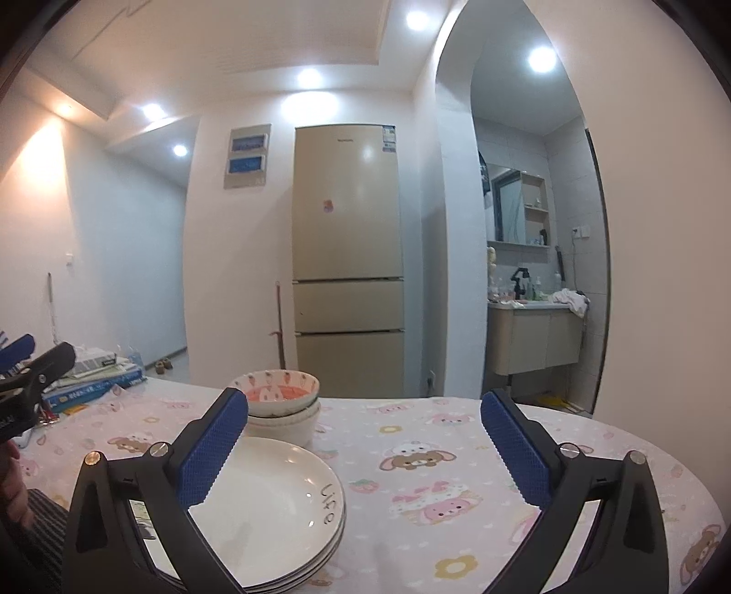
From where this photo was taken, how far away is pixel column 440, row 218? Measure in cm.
The depth is 144 centimetres.
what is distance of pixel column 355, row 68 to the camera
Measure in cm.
It's 138 centimetres away.
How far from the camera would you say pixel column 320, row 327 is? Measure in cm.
The camera is 127 centimetres from pixel column 320, row 327.
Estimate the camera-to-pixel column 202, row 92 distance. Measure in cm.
About 136 centimetres.
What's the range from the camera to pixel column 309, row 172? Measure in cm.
Roughly 120 centimetres from the viewpoint.
